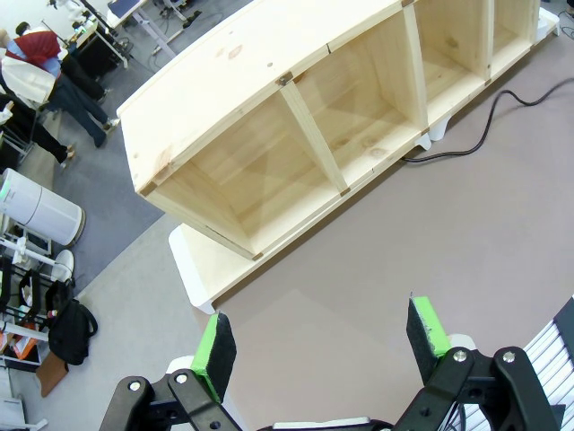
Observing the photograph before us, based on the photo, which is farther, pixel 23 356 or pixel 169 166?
pixel 23 356

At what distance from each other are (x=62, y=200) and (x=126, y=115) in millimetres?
2599

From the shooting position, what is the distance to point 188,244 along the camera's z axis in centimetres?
65.6

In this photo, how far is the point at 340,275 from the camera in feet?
1.849

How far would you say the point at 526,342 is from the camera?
1.269 ft

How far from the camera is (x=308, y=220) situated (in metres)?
0.561

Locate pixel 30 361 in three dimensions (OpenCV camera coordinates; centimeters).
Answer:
(-231.6, 127.1, 206.2)

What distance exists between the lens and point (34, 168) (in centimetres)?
376.0

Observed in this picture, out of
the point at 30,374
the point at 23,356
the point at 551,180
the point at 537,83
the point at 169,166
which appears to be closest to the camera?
the point at 169,166

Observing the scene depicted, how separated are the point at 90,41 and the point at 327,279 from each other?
4.334 m

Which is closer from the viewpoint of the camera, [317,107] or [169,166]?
[169,166]

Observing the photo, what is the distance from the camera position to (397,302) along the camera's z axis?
1.660 feet

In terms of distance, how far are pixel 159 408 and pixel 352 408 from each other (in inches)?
18.92

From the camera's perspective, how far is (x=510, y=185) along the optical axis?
0.491m

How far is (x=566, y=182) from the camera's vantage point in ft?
1.445

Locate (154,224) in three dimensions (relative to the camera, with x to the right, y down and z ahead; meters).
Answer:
(-0.895, 0.031, 2.083)

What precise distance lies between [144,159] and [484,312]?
53.7 centimetres

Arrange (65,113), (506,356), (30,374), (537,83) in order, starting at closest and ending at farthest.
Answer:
(506,356) → (537,83) → (30,374) → (65,113)

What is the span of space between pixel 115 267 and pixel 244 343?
6.294ft

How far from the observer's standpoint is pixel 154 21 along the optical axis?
11.817 ft

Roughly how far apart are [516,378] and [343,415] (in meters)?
0.489

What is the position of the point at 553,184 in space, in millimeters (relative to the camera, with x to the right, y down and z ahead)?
(493, -66, 452)

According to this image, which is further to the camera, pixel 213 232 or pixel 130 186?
pixel 130 186
